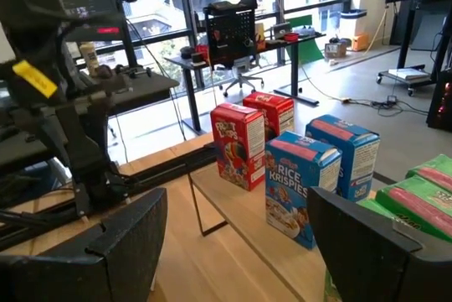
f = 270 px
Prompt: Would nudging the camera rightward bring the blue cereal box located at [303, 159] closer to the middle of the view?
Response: yes

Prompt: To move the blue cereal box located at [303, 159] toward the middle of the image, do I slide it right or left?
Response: left

